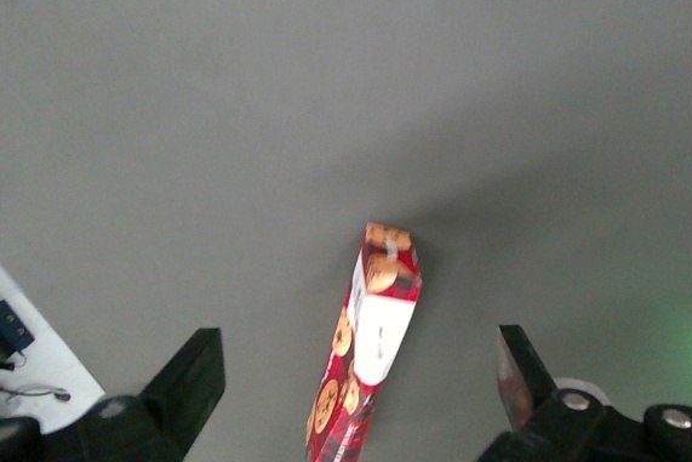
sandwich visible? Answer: no
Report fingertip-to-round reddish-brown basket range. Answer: round reddish-brown basket not visible
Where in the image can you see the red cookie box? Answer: (384, 323)
